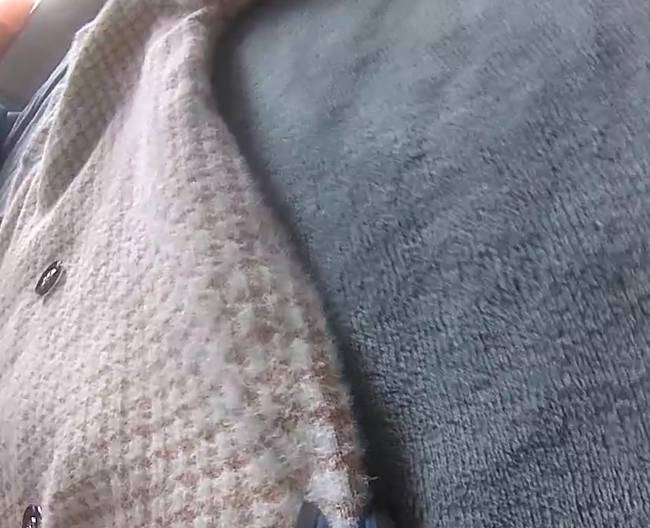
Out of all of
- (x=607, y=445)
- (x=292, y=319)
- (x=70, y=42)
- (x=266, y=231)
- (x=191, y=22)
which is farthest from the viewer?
(x=70, y=42)

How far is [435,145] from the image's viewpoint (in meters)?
0.200

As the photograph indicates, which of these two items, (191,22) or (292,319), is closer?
(292,319)

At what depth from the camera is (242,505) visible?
0.141 metres

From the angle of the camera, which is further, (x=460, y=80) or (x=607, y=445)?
(x=460, y=80)

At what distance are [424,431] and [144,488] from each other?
0.109 meters

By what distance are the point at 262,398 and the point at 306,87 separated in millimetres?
172

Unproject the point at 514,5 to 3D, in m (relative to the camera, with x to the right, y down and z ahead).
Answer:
(0.074, -0.109, 0.212)

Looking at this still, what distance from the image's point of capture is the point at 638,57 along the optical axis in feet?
0.533

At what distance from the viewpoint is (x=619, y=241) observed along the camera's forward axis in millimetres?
141

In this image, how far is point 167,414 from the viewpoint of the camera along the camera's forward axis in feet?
0.662

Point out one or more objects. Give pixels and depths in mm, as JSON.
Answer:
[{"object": "grey-blue plush blanket", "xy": [621, 196], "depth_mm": 146}]

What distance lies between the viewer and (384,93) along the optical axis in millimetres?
235

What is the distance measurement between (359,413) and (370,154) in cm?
10.3

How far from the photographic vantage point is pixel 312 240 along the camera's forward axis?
0.221m

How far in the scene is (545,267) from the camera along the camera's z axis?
15.1 centimetres

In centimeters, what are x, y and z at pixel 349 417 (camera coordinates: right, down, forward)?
(0.7, 4.1, 15.4)

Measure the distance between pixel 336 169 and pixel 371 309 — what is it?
0.071 m
